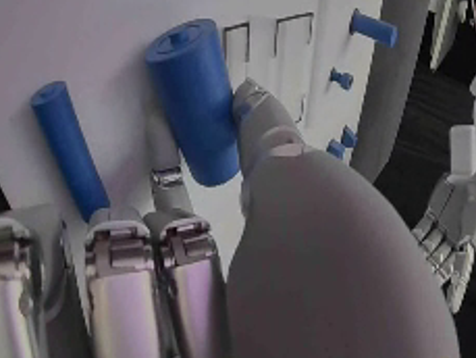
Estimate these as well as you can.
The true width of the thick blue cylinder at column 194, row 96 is 3.2 centimetres.
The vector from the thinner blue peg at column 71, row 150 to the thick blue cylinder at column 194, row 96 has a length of 5.4 centimetres.
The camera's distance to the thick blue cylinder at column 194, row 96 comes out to 11.7 centimetres.
